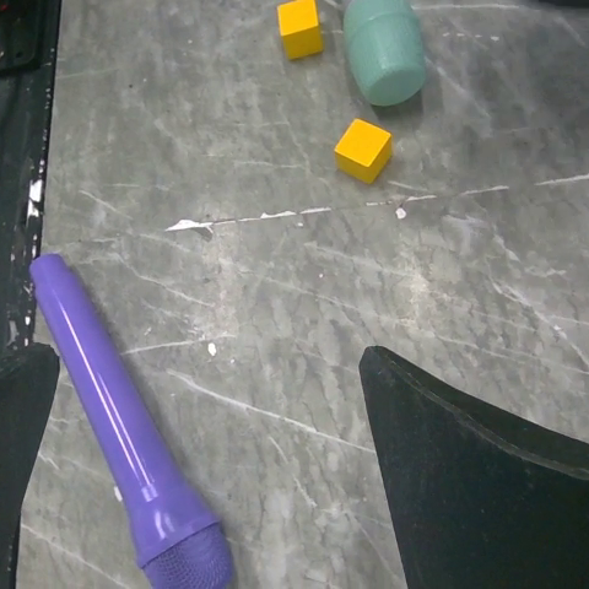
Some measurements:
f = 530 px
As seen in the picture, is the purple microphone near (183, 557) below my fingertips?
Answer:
yes
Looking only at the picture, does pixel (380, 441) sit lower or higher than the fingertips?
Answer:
lower
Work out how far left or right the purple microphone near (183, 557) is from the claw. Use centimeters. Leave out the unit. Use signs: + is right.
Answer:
-1.5
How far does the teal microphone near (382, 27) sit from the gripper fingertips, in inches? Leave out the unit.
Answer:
10.1
